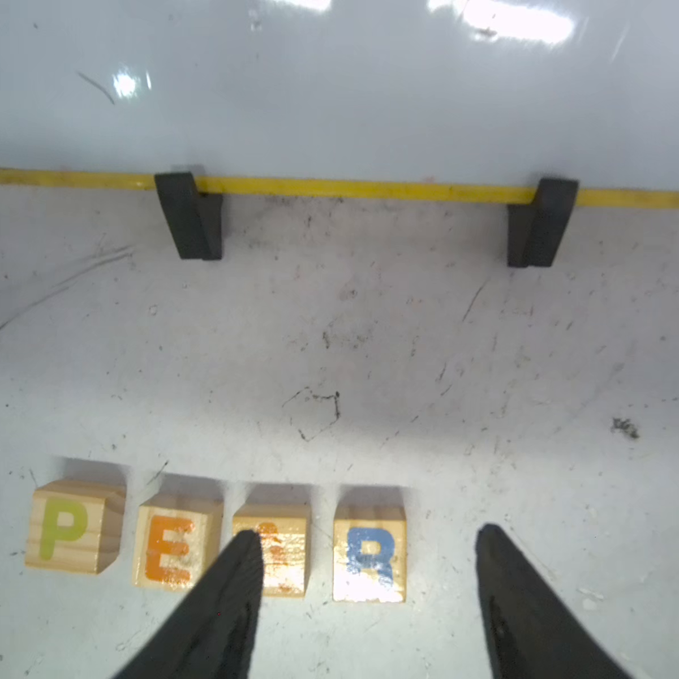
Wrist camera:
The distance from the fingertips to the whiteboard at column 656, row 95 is 157 millimeters.
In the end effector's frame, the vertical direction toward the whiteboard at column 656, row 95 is up.
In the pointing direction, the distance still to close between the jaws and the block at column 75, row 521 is 42 millimeters.
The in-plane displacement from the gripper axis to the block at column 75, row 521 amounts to 118 millimeters to the left and 45 millimeters down.
